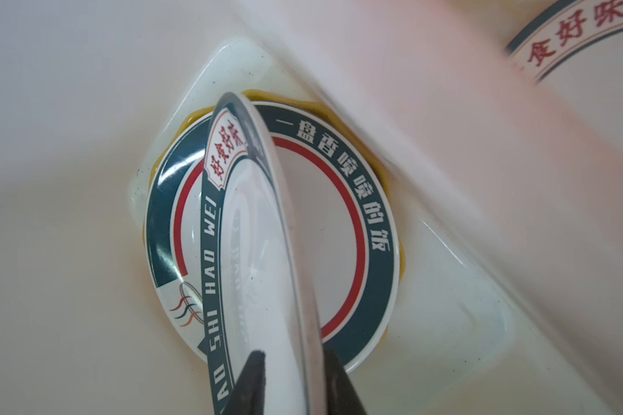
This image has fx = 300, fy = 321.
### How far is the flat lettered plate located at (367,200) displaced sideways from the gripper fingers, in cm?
Estimate: 4.5 centimetres to the right.

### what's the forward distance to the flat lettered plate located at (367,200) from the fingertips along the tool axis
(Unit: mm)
Roughly 94 millimetres.

